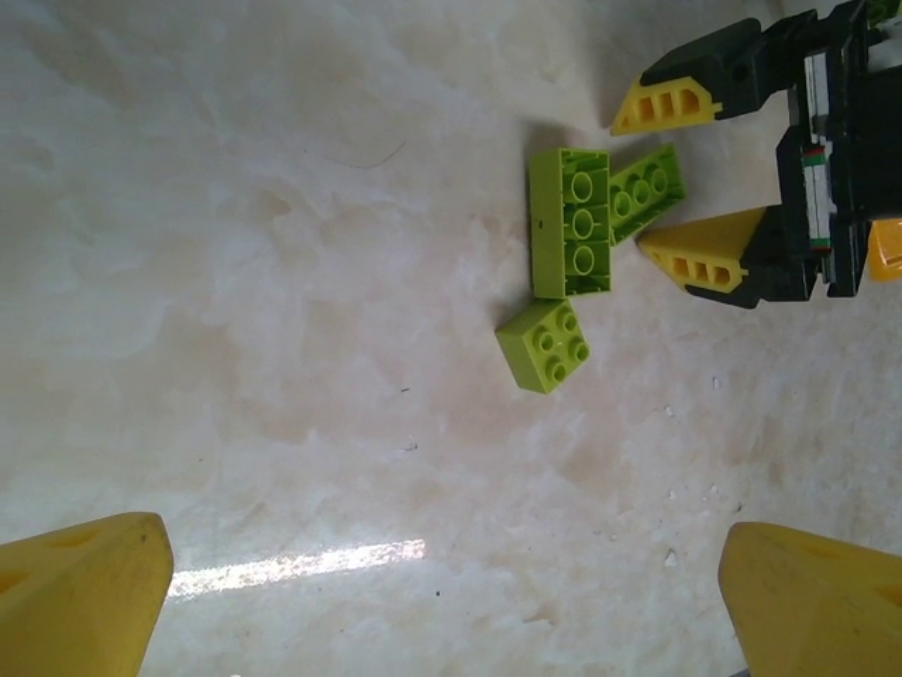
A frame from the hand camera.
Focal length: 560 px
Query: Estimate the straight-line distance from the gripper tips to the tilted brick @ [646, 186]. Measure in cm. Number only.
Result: 24.2
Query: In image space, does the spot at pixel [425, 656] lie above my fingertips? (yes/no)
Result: no
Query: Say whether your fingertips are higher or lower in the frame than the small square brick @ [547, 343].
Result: lower
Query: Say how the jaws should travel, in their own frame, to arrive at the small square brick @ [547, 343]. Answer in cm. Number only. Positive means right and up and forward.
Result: 4.4, -3.5, 14.9
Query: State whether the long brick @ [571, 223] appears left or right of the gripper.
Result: right
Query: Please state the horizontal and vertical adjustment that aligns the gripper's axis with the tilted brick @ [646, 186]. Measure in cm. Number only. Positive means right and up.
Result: 10.2, 2.0
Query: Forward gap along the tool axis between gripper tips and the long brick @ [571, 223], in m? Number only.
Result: 0.172
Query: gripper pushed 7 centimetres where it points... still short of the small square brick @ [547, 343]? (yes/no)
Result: yes
